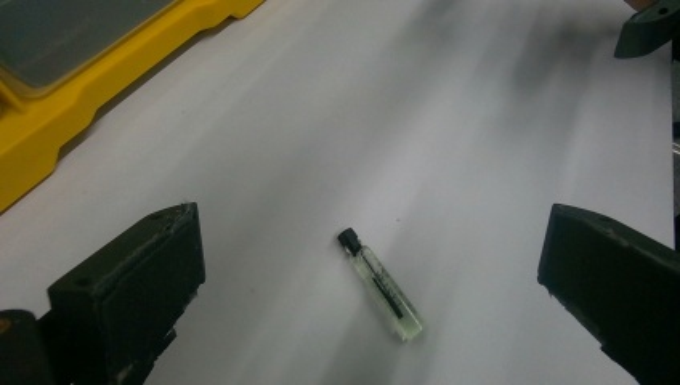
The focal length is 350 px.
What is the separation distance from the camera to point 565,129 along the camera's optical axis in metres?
0.212

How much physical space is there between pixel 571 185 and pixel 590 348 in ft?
0.281

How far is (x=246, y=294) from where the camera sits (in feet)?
0.475

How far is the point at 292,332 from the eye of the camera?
5.49 inches

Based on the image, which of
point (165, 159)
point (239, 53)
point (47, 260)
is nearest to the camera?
point (47, 260)

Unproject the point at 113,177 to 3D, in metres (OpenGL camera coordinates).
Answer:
(-0.108, 0.007, -0.165)

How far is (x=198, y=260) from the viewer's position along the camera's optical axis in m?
0.084

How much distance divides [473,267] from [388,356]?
0.188 feet

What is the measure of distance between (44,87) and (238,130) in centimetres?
8.3

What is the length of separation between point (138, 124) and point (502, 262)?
0.642 feet

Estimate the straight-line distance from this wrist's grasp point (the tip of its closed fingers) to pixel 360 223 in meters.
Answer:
0.053

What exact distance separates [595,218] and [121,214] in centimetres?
17.5

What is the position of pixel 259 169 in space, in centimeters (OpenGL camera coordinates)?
(-4.1, 1.2, -17.6)

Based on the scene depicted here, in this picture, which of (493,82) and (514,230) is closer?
(514,230)

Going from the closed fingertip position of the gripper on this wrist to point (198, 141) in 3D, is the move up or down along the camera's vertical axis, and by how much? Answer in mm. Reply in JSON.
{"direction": "up", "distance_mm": 34}

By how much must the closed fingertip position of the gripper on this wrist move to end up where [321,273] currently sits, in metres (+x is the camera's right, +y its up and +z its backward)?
(-0.018, -0.028, -0.039)

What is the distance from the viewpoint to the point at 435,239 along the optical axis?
0.546 feet

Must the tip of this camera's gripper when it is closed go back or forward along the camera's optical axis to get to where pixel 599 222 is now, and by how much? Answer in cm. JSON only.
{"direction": "back", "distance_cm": 3.8}

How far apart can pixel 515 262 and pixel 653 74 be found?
7.90 inches

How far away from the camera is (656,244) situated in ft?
0.226

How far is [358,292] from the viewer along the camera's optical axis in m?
0.150

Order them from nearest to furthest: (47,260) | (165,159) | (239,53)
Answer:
(47,260)
(165,159)
(239,53)

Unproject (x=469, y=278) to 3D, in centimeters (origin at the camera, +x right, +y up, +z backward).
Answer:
(5.9, -3.9, -15.8)

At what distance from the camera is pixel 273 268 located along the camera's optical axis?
0.497ft

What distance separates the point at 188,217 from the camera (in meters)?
0.081

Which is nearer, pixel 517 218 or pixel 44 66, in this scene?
pixel 44 66

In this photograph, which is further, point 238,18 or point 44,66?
point 238,18
